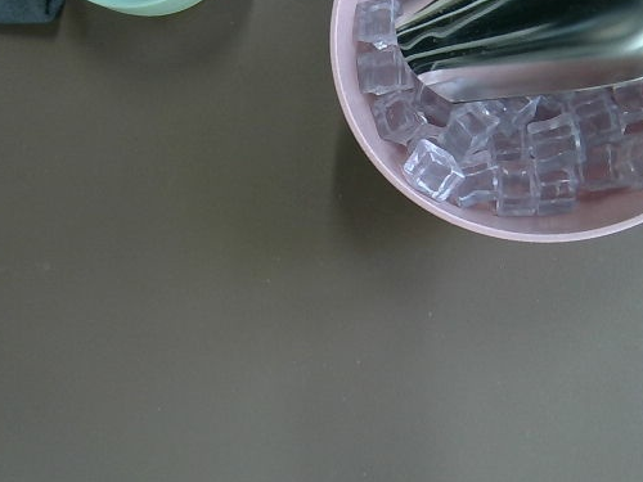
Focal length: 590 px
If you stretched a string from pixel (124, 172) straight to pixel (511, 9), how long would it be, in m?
0.269 meters
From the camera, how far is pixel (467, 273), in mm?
367 millimeters
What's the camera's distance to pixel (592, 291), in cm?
35.3 centimeters
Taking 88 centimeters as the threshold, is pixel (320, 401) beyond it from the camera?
No
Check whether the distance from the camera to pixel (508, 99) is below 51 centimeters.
Yes
